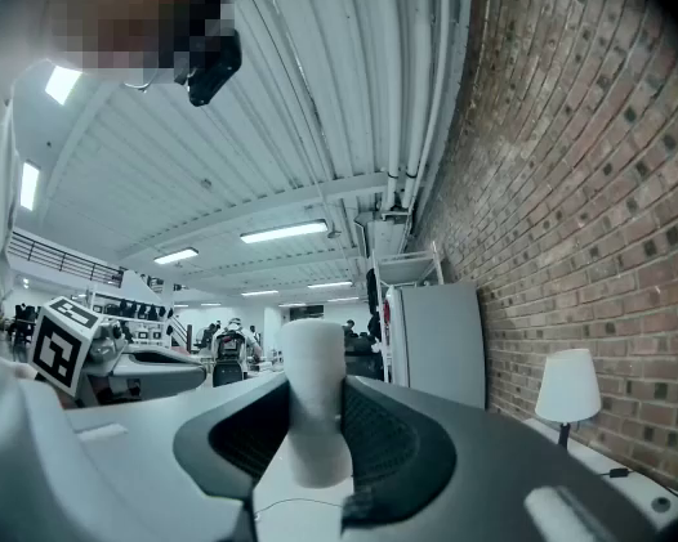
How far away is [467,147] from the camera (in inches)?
41.54

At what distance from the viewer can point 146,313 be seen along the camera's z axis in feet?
10.430

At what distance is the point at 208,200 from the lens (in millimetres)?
2186

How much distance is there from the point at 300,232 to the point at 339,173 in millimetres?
878

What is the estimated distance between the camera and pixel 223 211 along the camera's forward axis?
2394 millimetres

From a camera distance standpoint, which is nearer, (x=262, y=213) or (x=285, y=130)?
(x=285, y=130)

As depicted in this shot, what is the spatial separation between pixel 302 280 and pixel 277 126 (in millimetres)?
3162

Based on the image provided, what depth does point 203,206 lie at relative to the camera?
89.70 inches

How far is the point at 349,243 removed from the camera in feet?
12.340

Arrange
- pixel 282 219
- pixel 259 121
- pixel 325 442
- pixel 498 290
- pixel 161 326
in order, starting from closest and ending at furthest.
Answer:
pixel 325 442 → pixel 498 290 → pixel 259 121 → pixel 282 219 → pixel 161 326

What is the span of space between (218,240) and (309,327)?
371.7cm

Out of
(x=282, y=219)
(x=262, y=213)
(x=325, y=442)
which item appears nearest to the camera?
(x=325, y=442)

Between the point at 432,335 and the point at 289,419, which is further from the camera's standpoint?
the point at 432,335

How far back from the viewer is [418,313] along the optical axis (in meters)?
1.149

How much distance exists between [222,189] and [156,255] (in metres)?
2.418

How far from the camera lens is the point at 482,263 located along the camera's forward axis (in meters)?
1.133

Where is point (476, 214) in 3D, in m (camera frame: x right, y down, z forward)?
(0.898, -0.374, 1.138)

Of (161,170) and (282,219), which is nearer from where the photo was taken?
(161,170)

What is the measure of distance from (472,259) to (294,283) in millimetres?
3585

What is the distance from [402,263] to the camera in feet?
6.102

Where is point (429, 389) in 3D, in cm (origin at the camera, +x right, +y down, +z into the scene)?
(55.7, 69.4, 100.7)

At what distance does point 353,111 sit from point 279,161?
35.54 inches

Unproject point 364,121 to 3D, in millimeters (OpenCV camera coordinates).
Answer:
(253, -1350, 1541)
